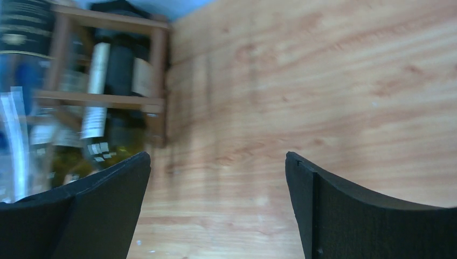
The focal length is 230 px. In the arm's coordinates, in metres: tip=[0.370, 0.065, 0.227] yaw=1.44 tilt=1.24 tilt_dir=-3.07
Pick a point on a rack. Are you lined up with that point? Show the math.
Rack: pixel (75, 19)
Going straight down, the gripper lands at: (298, 183)
Error right in the image ≈ -0.181 m
Error up in the image ≈ 0.175 m
Image right, in the arm's axes = (cos(yaw), sin(yaw)) = (cos(1.44), sin(1.44)) = (0.130, 0.991)
Image up, in the arm's axes = (-sin(yaw), cos(yaw)) = (-0.991, 0.130)
Move = error right × image right + error up × image up = -0.181 × (0.130, 0.991) + 0.175 × (-0.991, 0.130) = (-0.197, -0.157) m
Goal = tip + move = (0.370, 0.065) + (-0.197, -0.157) = (0.173, -0.092) m
Length of the move = √((-0.197)² + (-0.157)²) = 0.252 m
Lined up (within 0.02 m)? 0.252 ≥ 0.02, so no
